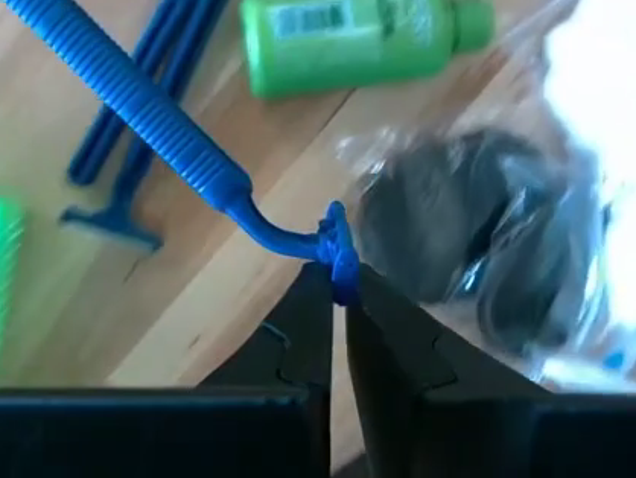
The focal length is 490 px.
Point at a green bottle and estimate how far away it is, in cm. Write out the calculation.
Location: (365, 35)
Edge pixels: (245, 47), (494, 25)
Apparent span = √((494 - 245)² + (47 - 25)²) = 250 px
Actual span ≈ 9.9 cm
Distance from the camera = focal length × actual span / apparent span = 490 × 9.9 / 250 = 19.4 cm
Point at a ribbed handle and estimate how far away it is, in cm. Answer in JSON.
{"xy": [128, 84], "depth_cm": 9.6}
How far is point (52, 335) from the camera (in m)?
0.207
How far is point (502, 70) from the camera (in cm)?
22.1
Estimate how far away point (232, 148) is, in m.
0.208
